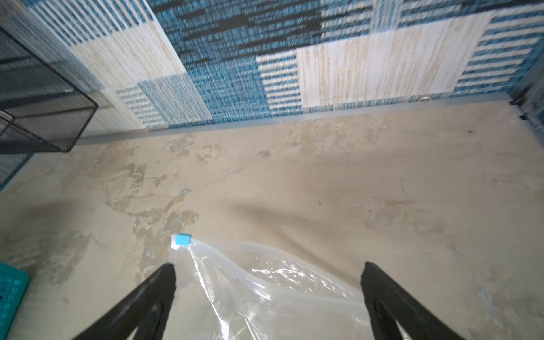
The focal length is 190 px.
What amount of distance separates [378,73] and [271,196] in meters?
0.263

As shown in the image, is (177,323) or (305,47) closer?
(177,323)

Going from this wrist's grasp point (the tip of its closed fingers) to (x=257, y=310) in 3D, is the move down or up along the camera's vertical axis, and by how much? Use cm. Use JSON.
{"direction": "down", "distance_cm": 10.8}

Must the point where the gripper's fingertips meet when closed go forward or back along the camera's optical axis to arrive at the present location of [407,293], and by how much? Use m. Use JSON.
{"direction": "back", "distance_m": 0.021}

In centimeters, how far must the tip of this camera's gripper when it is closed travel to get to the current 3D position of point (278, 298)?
16.4

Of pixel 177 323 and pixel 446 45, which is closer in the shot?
pixel 177 323

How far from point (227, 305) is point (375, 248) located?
0.633ft

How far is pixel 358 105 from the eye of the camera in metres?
0.362

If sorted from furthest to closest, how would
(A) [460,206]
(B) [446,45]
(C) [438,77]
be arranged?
(C) [438,77]
(B) [446,45]
(A) [460,206]

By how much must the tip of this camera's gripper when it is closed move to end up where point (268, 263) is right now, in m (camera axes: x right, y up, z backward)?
(0.000, -0.067, -0.157)

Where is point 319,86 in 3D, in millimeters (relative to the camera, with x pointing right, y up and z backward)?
(95, 141, -358)

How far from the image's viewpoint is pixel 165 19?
0.997 feet

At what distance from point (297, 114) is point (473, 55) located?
27.1 centimetres

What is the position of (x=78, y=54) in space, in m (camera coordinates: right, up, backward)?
(-0.366, 0.204, -0.369)

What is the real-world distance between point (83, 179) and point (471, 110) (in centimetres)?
76.4

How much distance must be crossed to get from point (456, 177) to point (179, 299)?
39.4cm

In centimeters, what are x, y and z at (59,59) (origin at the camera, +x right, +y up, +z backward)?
(-41.9, 20.2, -38.4)

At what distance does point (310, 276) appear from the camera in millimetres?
232

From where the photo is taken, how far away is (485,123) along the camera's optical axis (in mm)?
278

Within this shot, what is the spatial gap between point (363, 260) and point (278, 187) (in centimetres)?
14.6

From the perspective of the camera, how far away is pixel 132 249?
0.312m

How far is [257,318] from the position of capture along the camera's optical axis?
0.223 m

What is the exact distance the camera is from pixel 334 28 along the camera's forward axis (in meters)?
0.283

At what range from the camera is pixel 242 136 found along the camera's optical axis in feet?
1.268

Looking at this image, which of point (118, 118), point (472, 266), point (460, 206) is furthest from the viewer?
point (118, 118)

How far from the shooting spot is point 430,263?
0.211m

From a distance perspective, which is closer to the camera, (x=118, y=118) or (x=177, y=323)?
(x=177, y=323)
